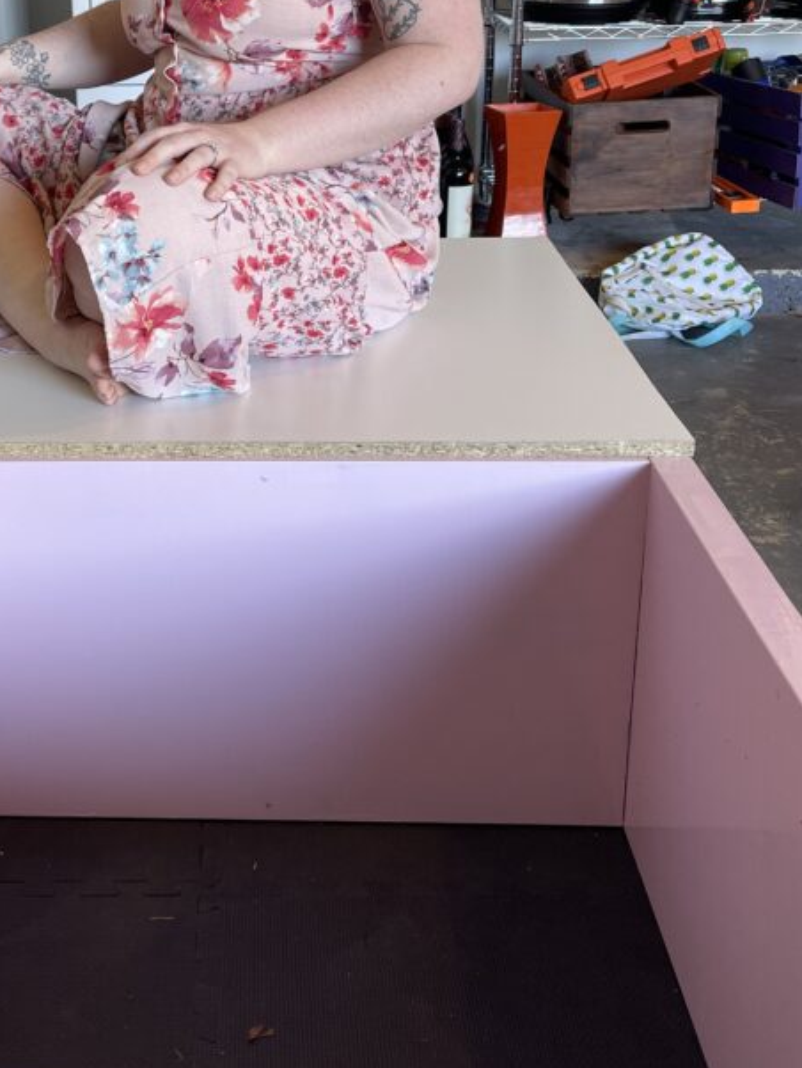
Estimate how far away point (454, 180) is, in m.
3.082
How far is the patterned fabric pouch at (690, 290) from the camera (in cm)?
273.0
